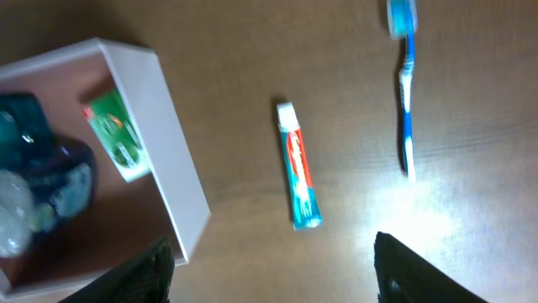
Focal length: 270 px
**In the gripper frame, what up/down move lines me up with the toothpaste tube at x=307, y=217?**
Down: 13.0 cm

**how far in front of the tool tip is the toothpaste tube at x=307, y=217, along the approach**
18.3 cm

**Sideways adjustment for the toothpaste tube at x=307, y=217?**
Right: 4.6 cm

